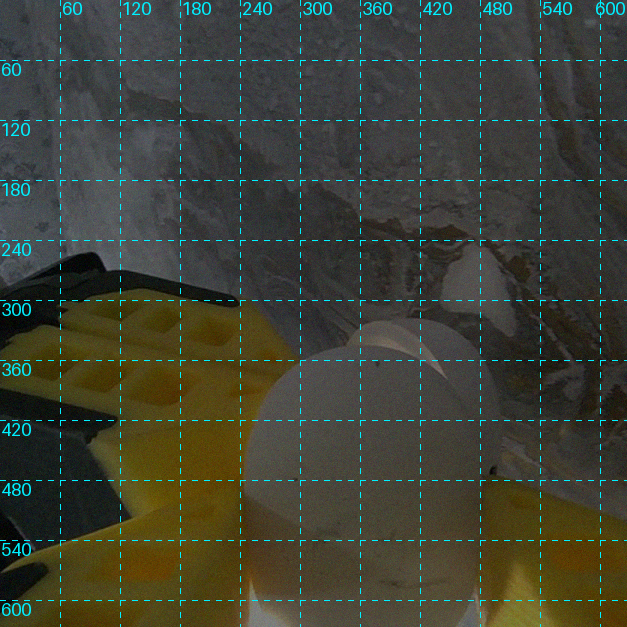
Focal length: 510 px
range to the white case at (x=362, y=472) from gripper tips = 19 mm
